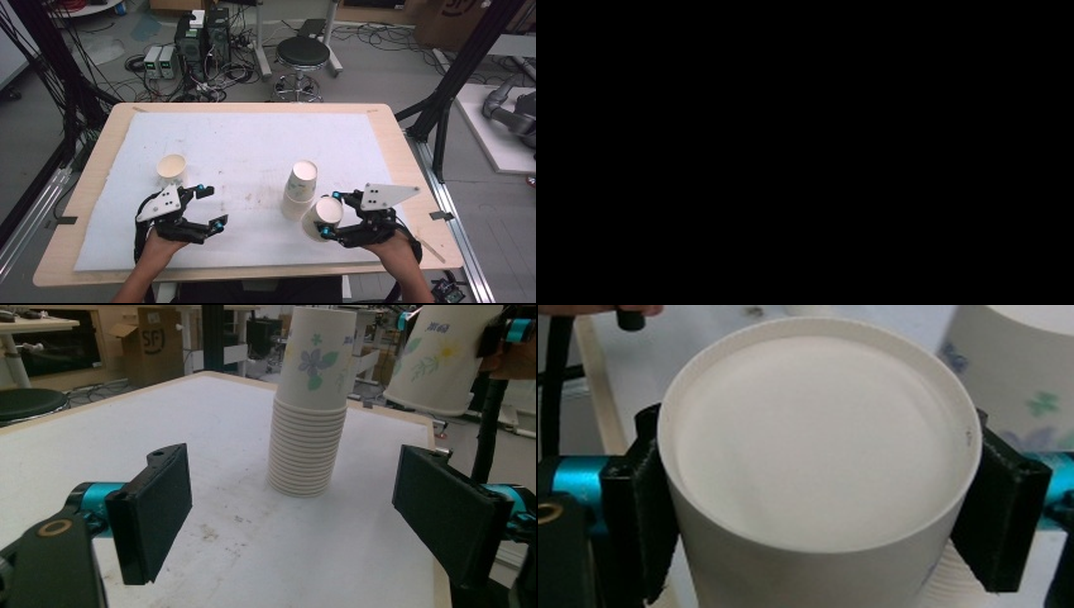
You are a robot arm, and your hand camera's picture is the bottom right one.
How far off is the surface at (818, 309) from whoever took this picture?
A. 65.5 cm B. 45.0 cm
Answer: B
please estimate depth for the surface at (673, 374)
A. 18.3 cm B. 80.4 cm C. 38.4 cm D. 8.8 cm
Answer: C
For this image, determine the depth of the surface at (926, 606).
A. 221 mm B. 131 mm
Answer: A
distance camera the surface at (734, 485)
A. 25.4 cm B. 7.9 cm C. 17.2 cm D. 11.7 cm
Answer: B
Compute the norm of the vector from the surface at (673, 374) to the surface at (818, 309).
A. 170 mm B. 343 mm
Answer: A
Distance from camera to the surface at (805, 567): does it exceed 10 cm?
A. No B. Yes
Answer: A
